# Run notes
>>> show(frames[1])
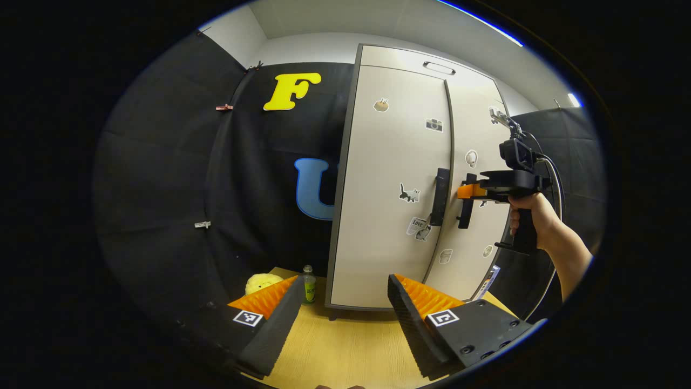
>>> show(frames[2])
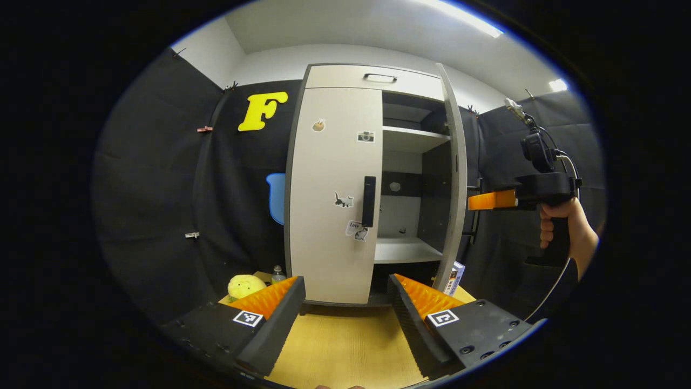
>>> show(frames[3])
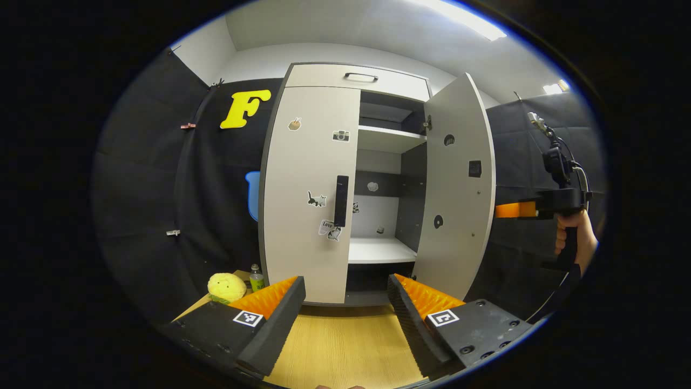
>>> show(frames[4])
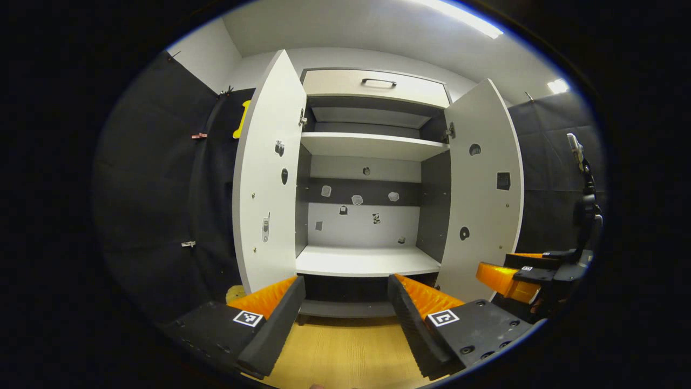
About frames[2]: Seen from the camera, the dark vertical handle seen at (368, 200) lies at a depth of 0.439 metres.
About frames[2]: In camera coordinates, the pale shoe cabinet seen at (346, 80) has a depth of 0.462 metres.
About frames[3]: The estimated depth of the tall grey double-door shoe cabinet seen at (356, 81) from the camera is 0.461 metres.
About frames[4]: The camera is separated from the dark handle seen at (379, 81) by 0.393 metres.
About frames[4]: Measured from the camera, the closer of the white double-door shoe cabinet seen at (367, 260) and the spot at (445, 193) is the spot at (445, 193).
